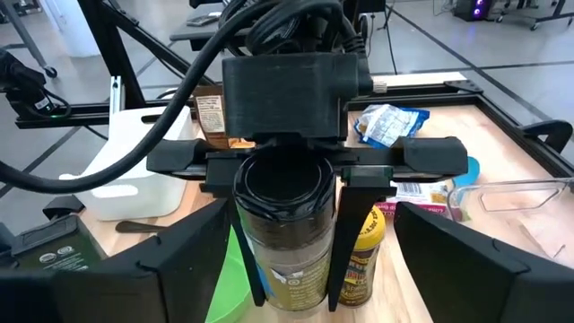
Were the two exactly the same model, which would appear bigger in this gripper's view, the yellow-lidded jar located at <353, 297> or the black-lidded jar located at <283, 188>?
The black-lidded jar
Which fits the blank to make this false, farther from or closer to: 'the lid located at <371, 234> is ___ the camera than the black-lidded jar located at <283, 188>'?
Closer to
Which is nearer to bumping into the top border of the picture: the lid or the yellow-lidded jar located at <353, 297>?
The lid
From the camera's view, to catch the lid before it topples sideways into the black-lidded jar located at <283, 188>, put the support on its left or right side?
Left
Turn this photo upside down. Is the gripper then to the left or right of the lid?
Right
